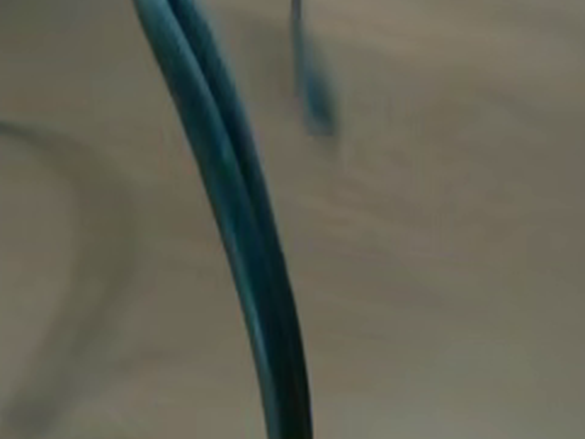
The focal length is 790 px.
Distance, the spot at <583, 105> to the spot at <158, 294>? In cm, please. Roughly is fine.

Approx. 25 cm

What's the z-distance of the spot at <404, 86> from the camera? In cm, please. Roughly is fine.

Approx. 42 cm

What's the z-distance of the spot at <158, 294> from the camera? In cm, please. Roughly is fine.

Approx. 39 cm

